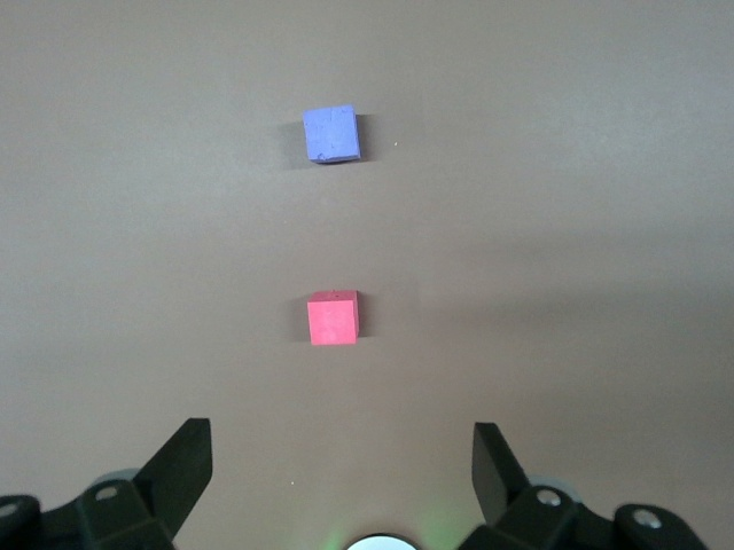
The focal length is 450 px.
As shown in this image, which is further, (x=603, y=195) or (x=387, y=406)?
(x=387, y=406)

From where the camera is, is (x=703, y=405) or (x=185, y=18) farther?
(x=703, y=405)

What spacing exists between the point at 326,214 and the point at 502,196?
23.9 cm

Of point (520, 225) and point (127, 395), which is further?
point (127, 395)

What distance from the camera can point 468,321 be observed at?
2.062 feet

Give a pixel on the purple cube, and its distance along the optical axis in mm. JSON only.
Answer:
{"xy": [330, 133], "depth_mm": 531}

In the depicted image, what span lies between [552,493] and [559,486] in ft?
2.195

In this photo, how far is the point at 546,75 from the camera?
0.566m

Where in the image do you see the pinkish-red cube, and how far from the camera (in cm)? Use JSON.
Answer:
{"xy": [334, 319], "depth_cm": 57.4}

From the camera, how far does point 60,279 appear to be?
63.5 centimetres

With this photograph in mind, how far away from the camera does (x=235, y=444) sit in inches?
26.58

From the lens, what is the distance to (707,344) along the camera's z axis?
624mm

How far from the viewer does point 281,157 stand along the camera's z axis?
595 mm

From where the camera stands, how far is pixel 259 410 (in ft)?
2.178

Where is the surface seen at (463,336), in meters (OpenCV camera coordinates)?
(0.133, 0.080, 0.633)

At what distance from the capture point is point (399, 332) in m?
0.635

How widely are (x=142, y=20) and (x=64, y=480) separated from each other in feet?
2.271

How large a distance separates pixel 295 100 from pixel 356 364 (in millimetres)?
373

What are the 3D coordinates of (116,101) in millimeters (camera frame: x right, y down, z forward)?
(-339, -239, 588)
